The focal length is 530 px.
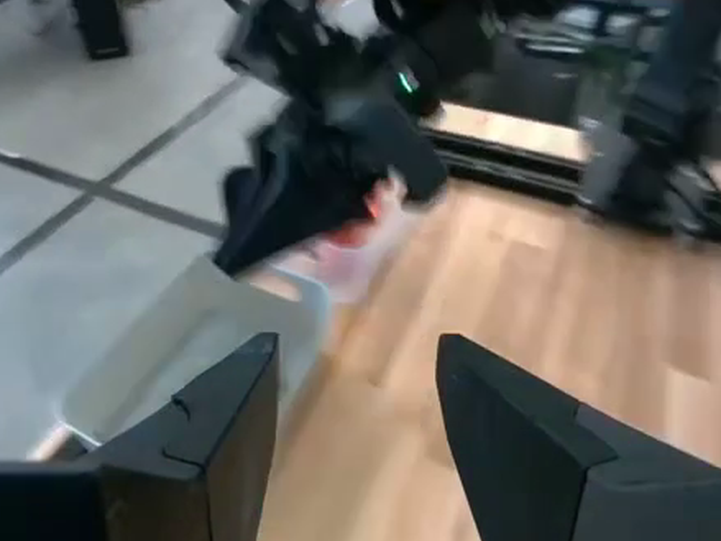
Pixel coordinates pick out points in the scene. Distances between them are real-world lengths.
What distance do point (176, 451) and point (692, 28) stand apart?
63.6 cm

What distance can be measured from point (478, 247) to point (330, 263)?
0.168 metres

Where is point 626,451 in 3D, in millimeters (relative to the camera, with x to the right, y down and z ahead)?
(31, 21, 65)

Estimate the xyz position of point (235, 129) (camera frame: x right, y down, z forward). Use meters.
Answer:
(-0.620, -0.699, 2.589)

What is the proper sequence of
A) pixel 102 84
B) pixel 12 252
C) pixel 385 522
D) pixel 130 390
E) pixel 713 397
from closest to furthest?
1. pixel 385 522
2. pixel 130 390
3. pixel 713 397
4. pixel 12 252
5. pixel 102 84

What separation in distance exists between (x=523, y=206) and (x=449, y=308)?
20.0 centimetres

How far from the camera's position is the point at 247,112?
8.908 feet

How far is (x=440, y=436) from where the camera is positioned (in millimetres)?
440

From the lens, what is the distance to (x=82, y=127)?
8.511 feet

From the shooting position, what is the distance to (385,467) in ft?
1.374

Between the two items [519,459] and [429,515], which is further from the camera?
[429,515]

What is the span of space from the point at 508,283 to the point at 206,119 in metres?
2.440

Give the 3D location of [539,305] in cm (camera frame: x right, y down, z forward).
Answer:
(17.8, 3.4, 54.8)

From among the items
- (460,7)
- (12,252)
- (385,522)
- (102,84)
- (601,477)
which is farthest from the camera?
(102,84)

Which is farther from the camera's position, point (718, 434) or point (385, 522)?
point (718, 434)

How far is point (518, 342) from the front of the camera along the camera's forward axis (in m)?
0.512

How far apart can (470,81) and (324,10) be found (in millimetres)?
85

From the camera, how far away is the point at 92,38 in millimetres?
3158

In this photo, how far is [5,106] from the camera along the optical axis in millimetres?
2723

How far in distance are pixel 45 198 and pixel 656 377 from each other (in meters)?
2.346

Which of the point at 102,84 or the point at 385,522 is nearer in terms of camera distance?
the point at 385,522

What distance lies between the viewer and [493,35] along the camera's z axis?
11.33 inches

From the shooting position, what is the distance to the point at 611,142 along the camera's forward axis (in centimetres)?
69.4
